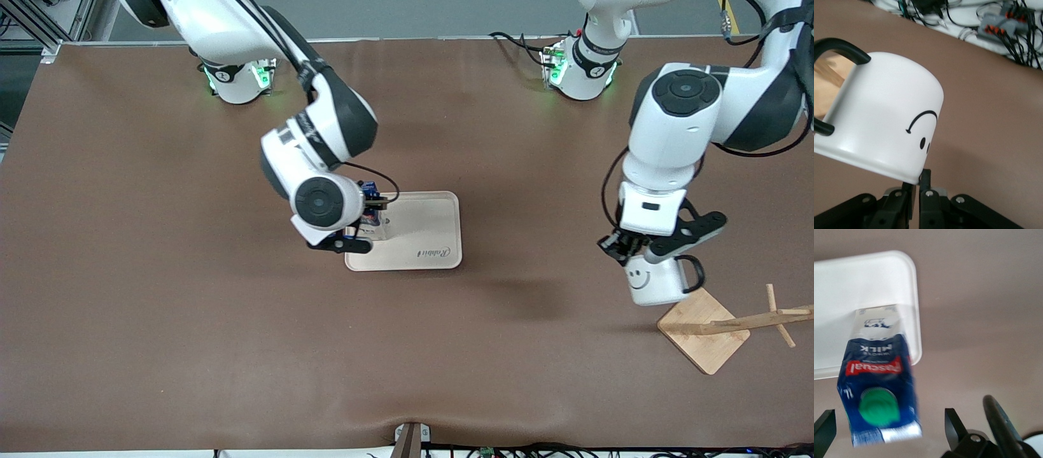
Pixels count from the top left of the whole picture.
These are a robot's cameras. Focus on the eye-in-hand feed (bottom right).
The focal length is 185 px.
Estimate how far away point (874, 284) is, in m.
0.31
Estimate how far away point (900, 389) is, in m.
0.16
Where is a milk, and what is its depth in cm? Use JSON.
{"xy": [878, 389], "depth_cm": 16.2}
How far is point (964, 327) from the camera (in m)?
0.36
